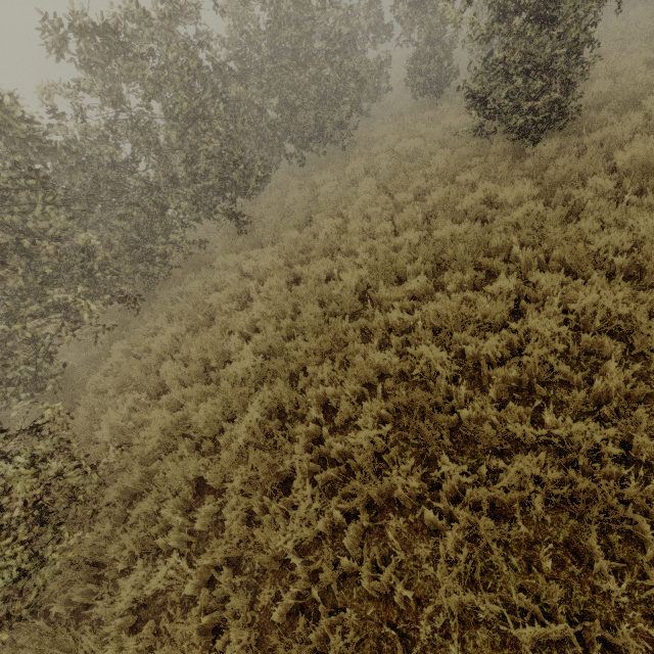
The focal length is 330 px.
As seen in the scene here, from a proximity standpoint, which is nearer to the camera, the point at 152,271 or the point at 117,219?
the point at 117,219

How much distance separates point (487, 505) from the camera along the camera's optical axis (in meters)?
3.42

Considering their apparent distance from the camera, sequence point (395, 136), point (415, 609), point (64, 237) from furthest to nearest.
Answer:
point (395, 136) → point (64, 237) → point (415, 609)

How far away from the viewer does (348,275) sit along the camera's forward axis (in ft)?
20.5

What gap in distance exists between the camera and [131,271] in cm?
930

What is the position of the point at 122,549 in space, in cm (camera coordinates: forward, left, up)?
(429, 269, -292)

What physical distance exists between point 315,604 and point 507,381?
3.27m

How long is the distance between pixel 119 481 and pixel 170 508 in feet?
4.34

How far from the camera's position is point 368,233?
8.15m

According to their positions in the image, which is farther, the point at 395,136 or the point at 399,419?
the point at 395,136

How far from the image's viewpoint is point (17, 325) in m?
5.84

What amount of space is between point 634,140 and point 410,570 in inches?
372

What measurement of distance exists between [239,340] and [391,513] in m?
4.15

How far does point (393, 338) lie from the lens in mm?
5258

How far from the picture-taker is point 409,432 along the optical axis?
429 centimetres

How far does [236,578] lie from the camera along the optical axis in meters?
3.69

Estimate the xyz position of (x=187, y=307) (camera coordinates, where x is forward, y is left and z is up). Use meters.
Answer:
(7.85, 3.35, 0.48)

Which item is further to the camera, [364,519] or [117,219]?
[117,219]

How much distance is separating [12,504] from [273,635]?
2886mm

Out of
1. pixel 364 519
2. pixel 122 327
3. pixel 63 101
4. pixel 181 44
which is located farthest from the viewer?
pixel 63 101

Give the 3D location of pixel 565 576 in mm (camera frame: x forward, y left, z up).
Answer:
(2852, -2081, -2179)

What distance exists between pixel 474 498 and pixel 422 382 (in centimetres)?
175

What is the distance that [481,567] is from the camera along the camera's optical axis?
10.1ft
